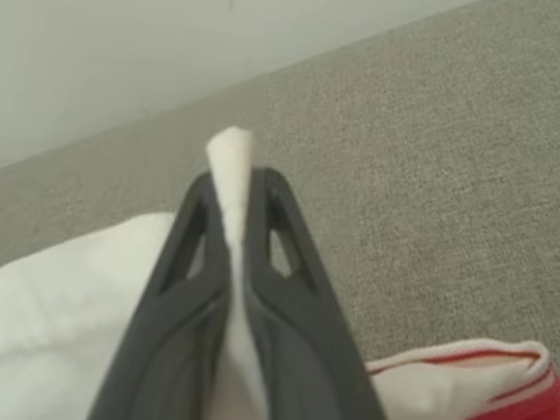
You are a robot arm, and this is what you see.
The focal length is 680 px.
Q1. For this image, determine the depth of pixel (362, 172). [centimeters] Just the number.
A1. 27.0

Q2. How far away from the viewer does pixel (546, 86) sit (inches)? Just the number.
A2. 10.4

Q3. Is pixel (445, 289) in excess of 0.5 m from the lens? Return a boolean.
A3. false

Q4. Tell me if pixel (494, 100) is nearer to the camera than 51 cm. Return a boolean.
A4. true

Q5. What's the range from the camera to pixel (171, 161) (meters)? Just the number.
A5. 0.339

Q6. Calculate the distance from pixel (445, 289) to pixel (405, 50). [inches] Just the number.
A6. 6.1

